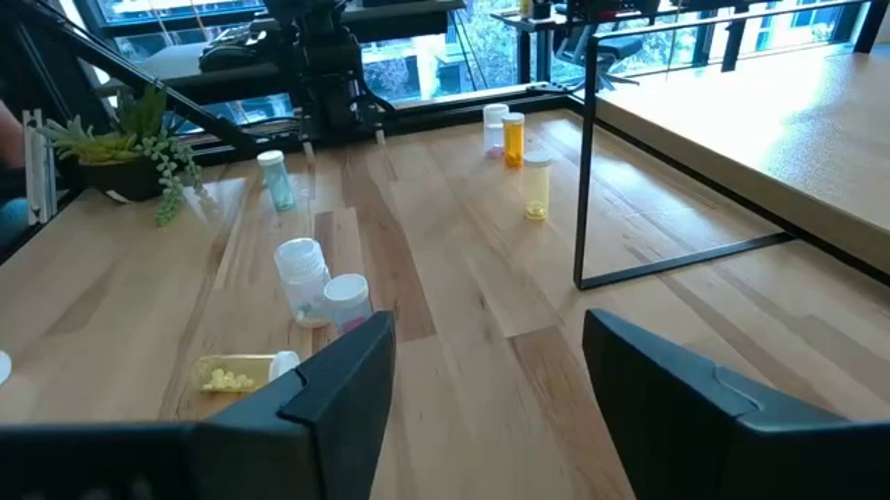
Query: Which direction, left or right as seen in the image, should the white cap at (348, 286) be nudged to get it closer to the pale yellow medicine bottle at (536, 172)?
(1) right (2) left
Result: 1
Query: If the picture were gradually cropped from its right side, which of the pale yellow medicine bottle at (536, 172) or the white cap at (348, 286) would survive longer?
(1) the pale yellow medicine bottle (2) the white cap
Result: 2
